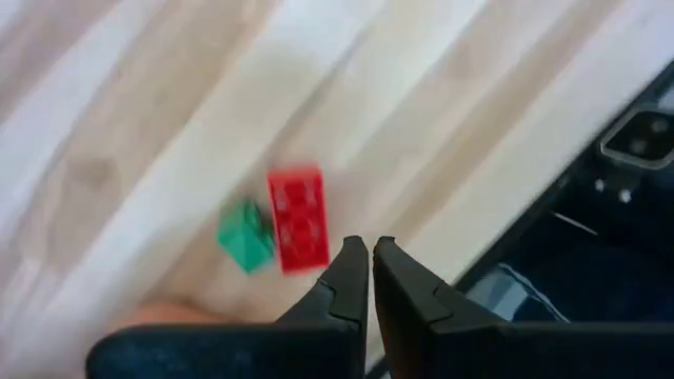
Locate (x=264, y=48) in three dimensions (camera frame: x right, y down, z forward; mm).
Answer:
(-41, -79, 187)

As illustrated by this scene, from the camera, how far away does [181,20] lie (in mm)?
173

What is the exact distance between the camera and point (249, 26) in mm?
181

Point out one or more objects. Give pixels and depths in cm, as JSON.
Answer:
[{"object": "green block", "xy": [245, 237], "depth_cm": 19.2}, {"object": "red block", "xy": [298, 220], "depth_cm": 20.3}]

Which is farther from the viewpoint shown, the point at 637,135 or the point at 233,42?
the point at 637,135

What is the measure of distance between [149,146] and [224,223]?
0.198 feet

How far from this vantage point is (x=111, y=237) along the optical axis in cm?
20.5

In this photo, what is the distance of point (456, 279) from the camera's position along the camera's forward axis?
279 millimetres

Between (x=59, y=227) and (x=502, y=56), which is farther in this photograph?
(x=502, y=56)

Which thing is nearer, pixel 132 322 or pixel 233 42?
pixel 233 42

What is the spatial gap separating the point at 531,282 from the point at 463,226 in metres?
0.099

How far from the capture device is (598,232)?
0.260m

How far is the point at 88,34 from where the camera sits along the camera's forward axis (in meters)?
0.166

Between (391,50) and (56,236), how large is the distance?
0.226 metres

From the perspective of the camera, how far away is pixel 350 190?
0.229 m

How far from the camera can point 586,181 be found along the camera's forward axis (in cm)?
25.6

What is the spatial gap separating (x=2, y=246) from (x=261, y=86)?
174 mm

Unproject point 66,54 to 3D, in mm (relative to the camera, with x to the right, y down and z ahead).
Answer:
(-136, -69, 167)
